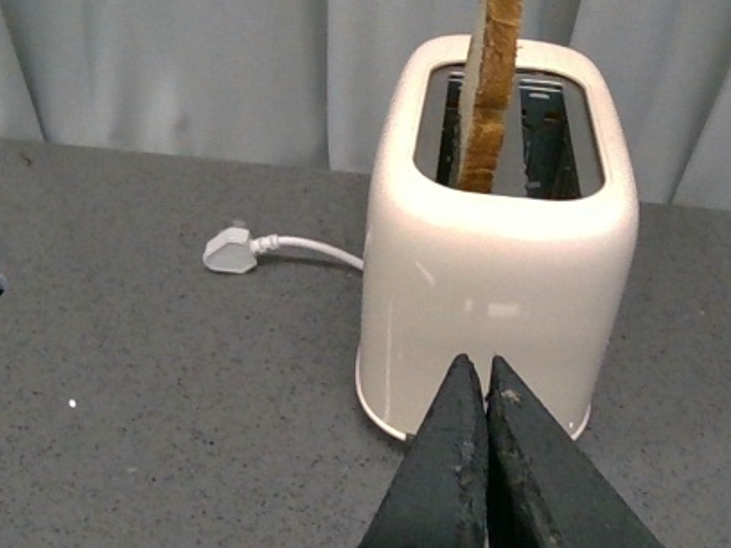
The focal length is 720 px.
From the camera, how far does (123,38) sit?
0.613m

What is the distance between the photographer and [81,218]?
58.4 centimetres

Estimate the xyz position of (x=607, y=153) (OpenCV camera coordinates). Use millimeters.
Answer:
(121, -60, 350)

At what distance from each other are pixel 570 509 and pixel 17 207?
2.006ft

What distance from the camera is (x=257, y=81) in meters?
0.617

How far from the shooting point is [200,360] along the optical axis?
0.460m

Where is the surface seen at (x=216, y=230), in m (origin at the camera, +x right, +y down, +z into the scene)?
(-0.117, -0.034, 0.571)

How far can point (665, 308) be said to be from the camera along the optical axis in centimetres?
51.0

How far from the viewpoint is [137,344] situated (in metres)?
0.472

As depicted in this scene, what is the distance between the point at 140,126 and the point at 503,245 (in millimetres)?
462

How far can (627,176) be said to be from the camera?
33.6cm

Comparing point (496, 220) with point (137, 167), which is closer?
point (496, 220)

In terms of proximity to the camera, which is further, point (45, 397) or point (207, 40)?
point (207, 40)

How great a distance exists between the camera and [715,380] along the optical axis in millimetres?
455

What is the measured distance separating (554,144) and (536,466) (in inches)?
14.67

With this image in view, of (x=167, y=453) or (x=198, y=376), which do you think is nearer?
(x=167, y=453)

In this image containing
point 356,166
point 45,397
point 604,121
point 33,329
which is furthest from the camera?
point 356,166

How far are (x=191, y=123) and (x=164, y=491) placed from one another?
36.9 cm

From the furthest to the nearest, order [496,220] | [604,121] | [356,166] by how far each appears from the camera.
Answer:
[356,166] → [604,121] → [496,220]

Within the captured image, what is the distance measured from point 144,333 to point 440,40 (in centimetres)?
27.0

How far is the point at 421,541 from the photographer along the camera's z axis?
6.6cm

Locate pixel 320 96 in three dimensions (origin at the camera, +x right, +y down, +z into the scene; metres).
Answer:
(-0.038, -0.154, 0.618)

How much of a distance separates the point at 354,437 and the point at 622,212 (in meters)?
0.198
